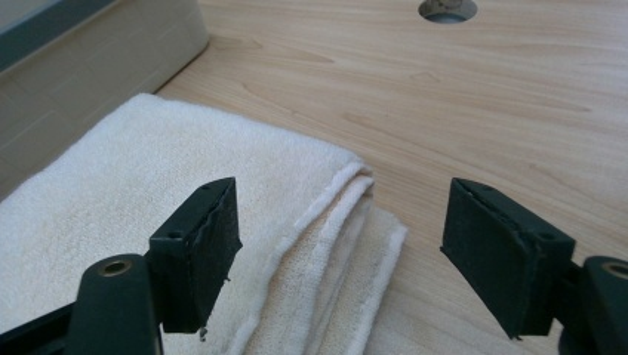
Camera distance of the point at 227,327, in cm? Roughly is fine. Don't use digits. -> Eleven centimetres
Range to the point at 82,82, in cm? Roughly is fine. Don't use digits. -> Twenty-one centimetres
depth of the point at 168,258
[cm] Roughly is fine. Don't use digits. -> Six centimetres
Which sits in front relative to the camera, the point at 107,110 or the point at 541,163? -> The point at 541,163
In terms of distance from the camera, does the point at 254,173 exceed the point at 456,225? (yes/no) -> Yes
Now find how far the point at 107,110 is from the point at 456,225. [cm] Roughly is fine. Don't use digits. -> Twenty-four centimetres
